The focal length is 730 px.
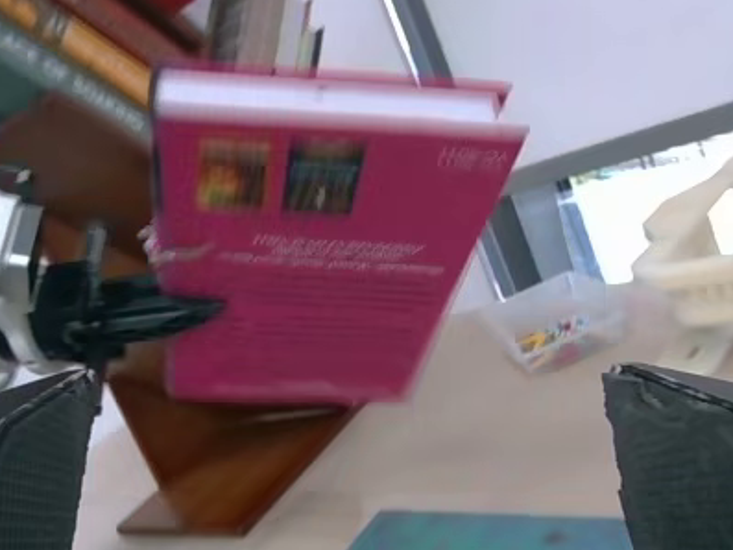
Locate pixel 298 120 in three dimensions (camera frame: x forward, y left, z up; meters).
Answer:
(0.329, 0.031, 0.069)

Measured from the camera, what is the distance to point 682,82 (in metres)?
0.789

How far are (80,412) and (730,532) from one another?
0.075 m

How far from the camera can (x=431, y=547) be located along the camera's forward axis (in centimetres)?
40.8

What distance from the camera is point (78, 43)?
513 millimetres

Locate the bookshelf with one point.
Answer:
[240, 445]

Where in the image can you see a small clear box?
(541, 333)

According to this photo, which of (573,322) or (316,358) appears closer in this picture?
(316,358)

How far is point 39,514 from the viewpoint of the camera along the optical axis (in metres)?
0.075

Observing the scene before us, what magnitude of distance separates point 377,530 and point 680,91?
22.93 inches

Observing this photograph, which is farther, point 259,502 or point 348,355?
point 259,502

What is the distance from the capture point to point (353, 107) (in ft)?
1.096

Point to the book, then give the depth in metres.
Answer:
(324, 242), 0.383 metres

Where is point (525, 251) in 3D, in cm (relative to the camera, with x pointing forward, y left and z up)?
(99.7, -20.7, 2.9)

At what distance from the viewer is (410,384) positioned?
0.485m

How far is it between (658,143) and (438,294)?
0.497m

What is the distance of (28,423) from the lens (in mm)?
74

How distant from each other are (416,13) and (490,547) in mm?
739

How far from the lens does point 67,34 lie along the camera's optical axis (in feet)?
1.662

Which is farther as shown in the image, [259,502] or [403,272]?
[259,502]
